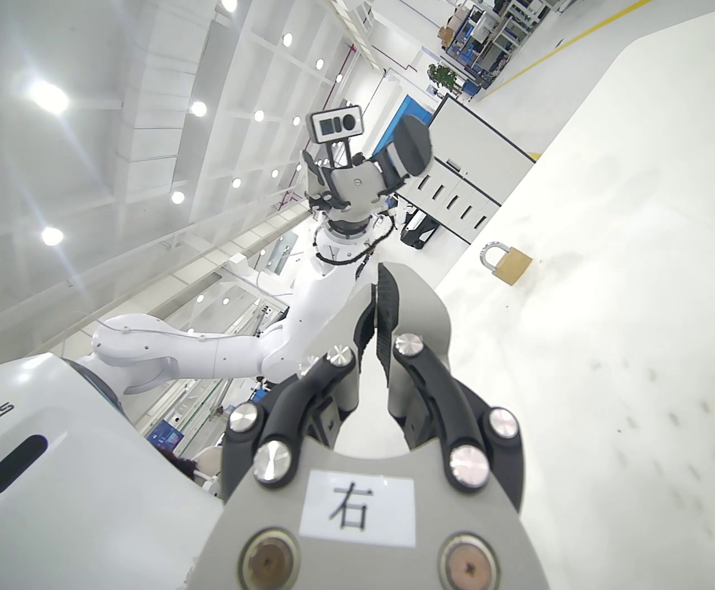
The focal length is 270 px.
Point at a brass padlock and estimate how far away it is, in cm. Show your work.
Pixel: (512, 265)
Opposite edges: (493, 274), (512, 247)
Size in pixels = √((512 − 493)² + (274 − 247)²) = 33 px
Real size ≈ 3.9 cm
Distance from the camera = focal length × real size ÷ size in pixels = 270 × 3.9 ÷ 33 = 31.9 cm
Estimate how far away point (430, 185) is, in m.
1.57
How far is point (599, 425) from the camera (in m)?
0.17
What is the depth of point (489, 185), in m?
1.51
